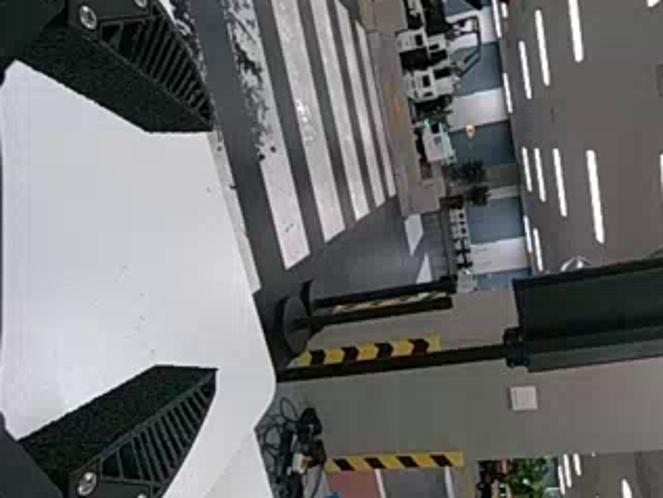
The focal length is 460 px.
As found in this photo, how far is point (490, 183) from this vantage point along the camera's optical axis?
1396.4 centimetres

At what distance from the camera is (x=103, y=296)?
43.5 cm

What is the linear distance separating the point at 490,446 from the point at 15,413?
239.4cm

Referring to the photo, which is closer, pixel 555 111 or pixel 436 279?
pixel 555 111

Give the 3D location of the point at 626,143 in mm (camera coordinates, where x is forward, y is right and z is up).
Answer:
(4306, 3006, 1081)

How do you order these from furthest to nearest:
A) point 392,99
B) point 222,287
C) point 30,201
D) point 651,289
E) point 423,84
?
point 423,84 → point 392,99 → point 651,289 → point 222,287 → point 30,201

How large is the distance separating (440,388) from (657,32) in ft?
10.779

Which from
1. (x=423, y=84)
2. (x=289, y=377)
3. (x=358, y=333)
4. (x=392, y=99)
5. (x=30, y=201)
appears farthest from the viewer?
(x=423, y=84)

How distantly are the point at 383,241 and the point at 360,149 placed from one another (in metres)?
1.069

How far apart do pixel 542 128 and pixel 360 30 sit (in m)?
4.779

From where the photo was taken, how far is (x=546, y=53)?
7306mm

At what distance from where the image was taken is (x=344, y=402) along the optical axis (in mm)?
2514

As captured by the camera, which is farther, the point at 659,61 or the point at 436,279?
the point at 436,279

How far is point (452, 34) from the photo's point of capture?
10039mm

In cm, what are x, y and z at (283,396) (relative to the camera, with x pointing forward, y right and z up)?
(237.0, -23.9, -75.7)

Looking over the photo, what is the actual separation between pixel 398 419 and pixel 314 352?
582 mm

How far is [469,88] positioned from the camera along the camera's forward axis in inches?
547.00

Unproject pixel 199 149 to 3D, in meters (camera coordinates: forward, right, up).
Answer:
(0.613, -0.169, 0.130)

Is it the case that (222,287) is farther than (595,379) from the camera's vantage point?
No

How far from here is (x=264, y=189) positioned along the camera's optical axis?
8.206ft

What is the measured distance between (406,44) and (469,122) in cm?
639.7

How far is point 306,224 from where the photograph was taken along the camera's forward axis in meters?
2.983

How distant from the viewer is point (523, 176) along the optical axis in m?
12.306
